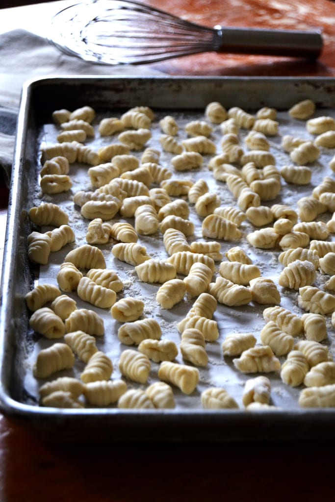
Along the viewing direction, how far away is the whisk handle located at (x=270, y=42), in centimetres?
About 97.7 centimetres.
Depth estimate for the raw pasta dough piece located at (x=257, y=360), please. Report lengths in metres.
0.622 metres or so.
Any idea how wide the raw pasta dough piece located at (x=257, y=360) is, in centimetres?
Somewhere near 1.6 centimetres.
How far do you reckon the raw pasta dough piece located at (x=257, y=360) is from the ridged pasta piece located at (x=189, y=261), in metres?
Looks like 0.111 metres.
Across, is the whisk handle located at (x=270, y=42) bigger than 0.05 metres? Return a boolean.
false
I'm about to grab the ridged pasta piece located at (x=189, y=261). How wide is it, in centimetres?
Around 1.7 centimetres, I'd say.
